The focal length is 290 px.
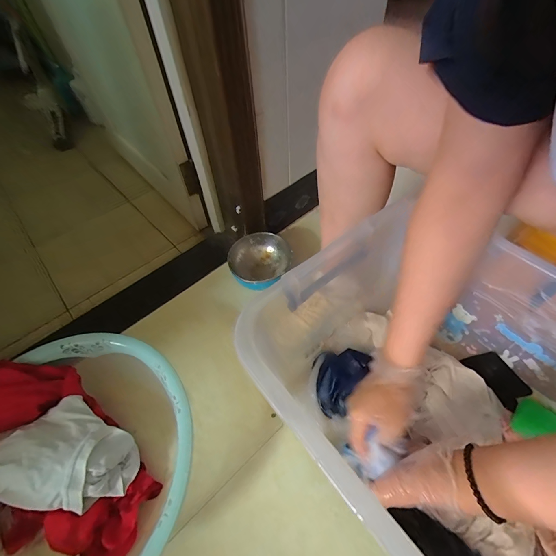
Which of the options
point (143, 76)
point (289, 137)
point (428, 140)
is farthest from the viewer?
point (143, 76)

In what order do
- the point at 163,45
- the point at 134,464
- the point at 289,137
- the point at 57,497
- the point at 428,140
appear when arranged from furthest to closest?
1. the point at 289,137
2. the point at 163,45
3. the point at 134,464
4. the point at 57,497
5. the point at 428,140

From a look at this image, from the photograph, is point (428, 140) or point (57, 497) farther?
point (57, 497)

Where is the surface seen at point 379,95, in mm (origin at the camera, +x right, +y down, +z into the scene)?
(107, -192, 310)

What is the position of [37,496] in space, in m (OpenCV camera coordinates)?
(-0.320, 0.291, 0.392)

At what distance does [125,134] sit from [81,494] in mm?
926

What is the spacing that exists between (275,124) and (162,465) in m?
0.673

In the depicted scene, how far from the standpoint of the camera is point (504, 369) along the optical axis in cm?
43.4

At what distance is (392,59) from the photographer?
0.293m

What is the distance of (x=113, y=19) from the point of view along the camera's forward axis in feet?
1.559

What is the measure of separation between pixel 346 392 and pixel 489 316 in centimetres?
23.8

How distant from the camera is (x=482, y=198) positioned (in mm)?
275

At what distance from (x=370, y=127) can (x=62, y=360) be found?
58.8cm

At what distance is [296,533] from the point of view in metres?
0.431

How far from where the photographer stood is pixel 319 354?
537 millimetres

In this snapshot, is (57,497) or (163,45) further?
(163,45)

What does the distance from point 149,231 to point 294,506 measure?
0.825 metres

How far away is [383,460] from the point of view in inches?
13.40

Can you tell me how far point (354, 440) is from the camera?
0.351m

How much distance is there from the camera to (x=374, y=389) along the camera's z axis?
0.345 metres

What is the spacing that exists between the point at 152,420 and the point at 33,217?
3.740 ft

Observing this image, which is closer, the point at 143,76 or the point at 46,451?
the point at 46,451

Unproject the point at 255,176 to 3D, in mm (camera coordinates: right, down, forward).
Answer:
(-51, -225, 650)
